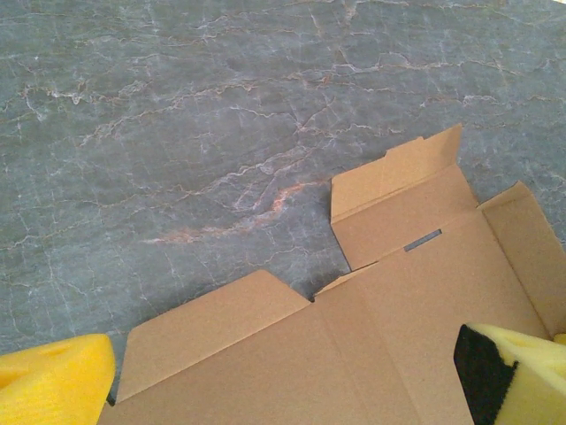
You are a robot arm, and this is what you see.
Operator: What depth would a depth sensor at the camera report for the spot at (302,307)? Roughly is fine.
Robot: ~10 inches.
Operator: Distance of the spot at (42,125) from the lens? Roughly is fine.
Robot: ~9 inches.
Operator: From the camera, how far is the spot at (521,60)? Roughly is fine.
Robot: ~14 inches.
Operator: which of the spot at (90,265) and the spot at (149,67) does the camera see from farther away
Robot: The spot at (149,67).
